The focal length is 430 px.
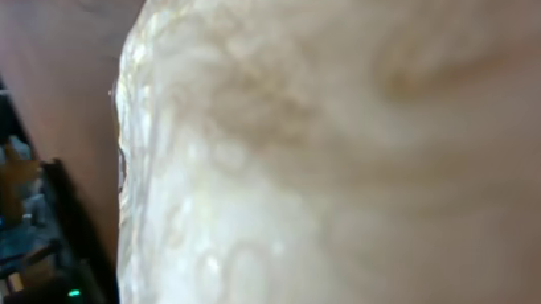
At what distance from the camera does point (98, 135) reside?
329 mm

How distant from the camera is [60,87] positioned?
378 millimetres

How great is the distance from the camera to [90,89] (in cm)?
32.0

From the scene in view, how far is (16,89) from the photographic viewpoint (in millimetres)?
519

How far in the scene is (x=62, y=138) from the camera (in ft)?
1.321

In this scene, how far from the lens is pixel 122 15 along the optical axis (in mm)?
253

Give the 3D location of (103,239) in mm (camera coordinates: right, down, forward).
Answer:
(-148, 78, 371)

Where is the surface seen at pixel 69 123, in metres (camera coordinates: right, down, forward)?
(-0.187, -0.026, 0.378)

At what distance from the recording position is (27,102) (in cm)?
48.8

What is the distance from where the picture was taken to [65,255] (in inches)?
13.95

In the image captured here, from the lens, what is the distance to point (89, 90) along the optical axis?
1.061ft
